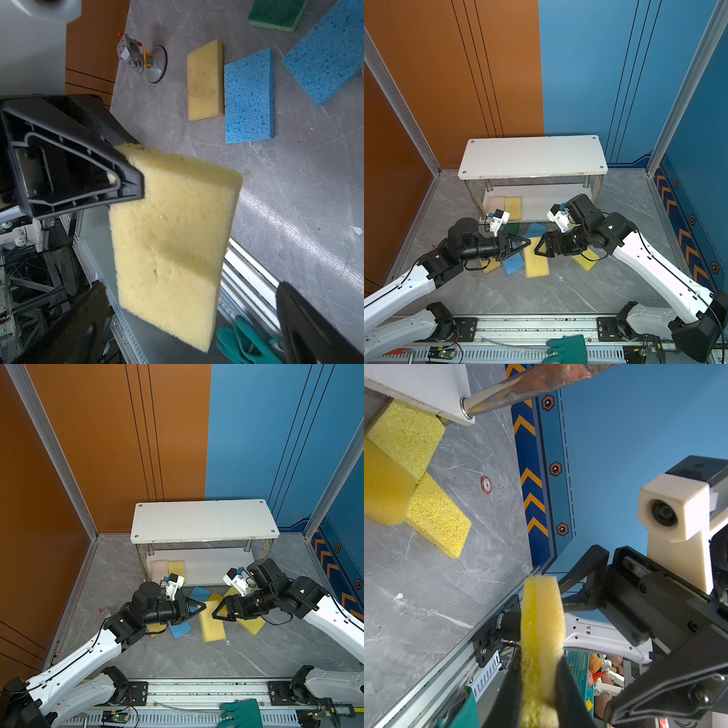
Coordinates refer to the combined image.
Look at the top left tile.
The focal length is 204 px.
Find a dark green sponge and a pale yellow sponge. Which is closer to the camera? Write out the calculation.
Dark green sponge: at (275, 14), depth ~ 27.4 cm
Pale yellow sponge: at (174, 236), depth ~ 10.3 cm
Compare the depths: 10.3 < 27.4
Closer: pale yellow sponge
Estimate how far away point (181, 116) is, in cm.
42.8
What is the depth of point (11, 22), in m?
0.103
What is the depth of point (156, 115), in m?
0.480
